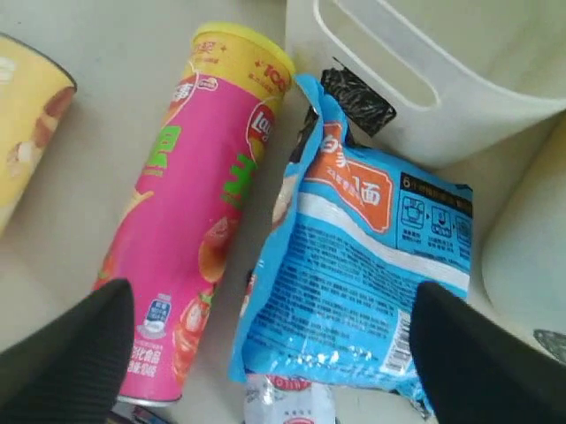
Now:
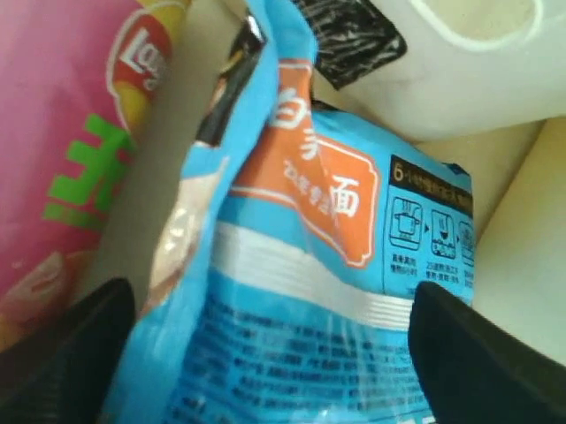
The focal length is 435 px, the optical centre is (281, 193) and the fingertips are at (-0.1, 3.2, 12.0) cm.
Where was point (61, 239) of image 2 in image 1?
[227, 211]
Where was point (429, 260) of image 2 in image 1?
[430, 235]
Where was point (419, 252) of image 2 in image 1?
[422, 230]
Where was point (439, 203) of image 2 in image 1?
[439, 203]
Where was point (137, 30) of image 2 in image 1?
[258, 112]
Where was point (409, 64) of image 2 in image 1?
[399, 120]
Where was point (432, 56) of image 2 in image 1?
[407, 115]
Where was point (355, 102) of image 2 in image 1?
[381, 143]
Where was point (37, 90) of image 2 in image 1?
[216, 143]
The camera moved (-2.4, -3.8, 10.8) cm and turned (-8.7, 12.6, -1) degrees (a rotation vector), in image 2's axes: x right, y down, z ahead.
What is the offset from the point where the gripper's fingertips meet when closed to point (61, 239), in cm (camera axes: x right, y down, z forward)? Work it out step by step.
Same point in image 1: (227, 211)
Lens distortion: small
Corrected for the turn = (227, 211) rotated by (8.7, -12.6, 1) degrees = (125, 142)
Parallax in y = 142 - 239 = -97 px
Pixels from centre = 142 - 193 = -51 px
Depth = (focal length * move down - pixels from centre * move ahead) / parallax = (435 * (-3.8) - (-51) * 10.8) / (-97) = (-1653 - (-550.8)) / (-97) = -1102.2 / (-97) = 11.4 cm
Right of the camera = (x - centre x) * depth / focal length = (61 - 281) * 11.4 / 435 = -5.8 cm
Down from the camera = (y - centre y) * depth / focal length = (239 - 193) * 11.4 / 435 = 1.2 cm
From the fingertips = (right, down, depth) - fingertips = (-5.8, 1.2, 11.4) - (-0.1, 3.2, 12.0) = (-5.7, -2.0, -0.6) cm
Between the fingers? no
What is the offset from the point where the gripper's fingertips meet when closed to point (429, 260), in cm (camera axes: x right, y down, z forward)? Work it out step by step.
Same point in image 1: (430, 235)
Lens distortion: small
Corrected for the turn = (430, 235) rotated by (8.7, -12.6, 1) degrees = (328, 170)
Parallax in x = 328 - 429 = -101 px
Pixels from centre = 328 - 281 = 47 px
Depth = (focal length * move right - pixels from centre * move ahead) / parallax = (435 * (-2.4) - 47 * 10.8) / (-101) = (-1044 - 507.6) / (-101) = -1551.6 / (-101) = 15.4 cm
Right of the camera = (x - centre x) * depth / focal length = (429 - 281) * 15.4 / 435 = 5.2 cm
Down from the camera = (y - centre y) * depth / focal length = (260 - 193) * 15.4 / 435 = 2.4 cm
From the fingertips = (right, down, depth) - fingertips = (5.2, 2.4, 15.4) - (-0.1, 3.2, 12.0) = (5.3, -0.8, 3.4) cm
Between the fingers? no
